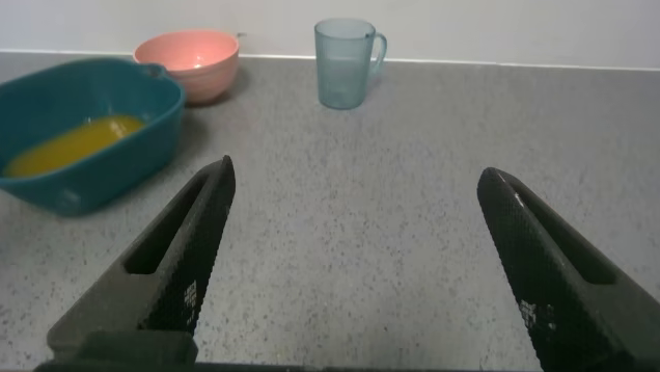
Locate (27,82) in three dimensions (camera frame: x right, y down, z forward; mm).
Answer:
(-366, -125, 402)

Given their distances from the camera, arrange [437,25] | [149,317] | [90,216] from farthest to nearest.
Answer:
[437,25] > [90,216] > [149,317]

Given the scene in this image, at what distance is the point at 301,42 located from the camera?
2.077 feet

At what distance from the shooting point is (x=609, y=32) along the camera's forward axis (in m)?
0.612

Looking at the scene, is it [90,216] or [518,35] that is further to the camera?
[518,35]

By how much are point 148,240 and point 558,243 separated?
0.106m

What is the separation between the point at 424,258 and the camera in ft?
1.060

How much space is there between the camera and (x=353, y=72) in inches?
18.56

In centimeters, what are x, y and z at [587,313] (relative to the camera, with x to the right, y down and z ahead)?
(5.4, 2.7, 7.0)

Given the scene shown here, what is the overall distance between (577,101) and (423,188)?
0.371 metres

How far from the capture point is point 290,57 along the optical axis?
650mm

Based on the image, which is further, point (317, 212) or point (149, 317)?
point (317, 212)

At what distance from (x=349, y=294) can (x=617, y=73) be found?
27.64 inches

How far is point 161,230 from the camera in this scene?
3.42 inches

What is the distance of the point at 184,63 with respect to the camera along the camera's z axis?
54.7cm

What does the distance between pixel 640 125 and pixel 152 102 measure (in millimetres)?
705

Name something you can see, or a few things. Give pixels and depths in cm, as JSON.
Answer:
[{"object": "tub", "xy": [112, 165], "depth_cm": 31.9}, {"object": "liquid", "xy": [71, 148], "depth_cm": 42.1}]

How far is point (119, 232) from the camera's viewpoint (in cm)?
33.6
